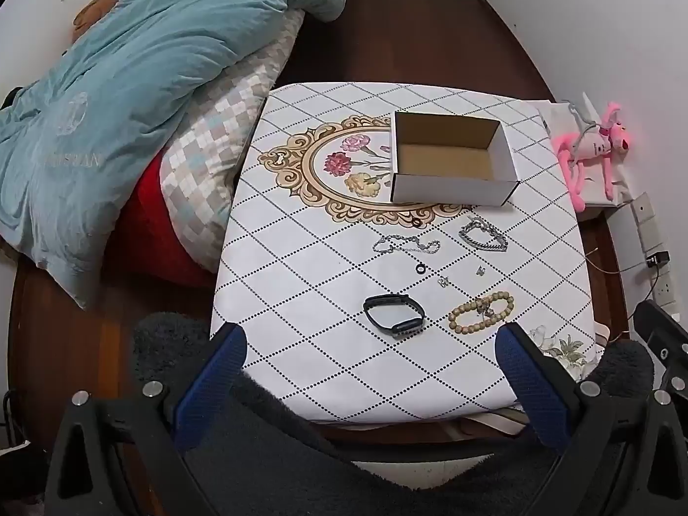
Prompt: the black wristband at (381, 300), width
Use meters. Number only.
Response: 0.071

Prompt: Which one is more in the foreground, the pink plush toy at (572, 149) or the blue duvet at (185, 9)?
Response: blue duvet

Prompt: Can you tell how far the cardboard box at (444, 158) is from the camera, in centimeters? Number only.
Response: 47.0

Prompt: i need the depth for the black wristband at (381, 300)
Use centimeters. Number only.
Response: 37.0

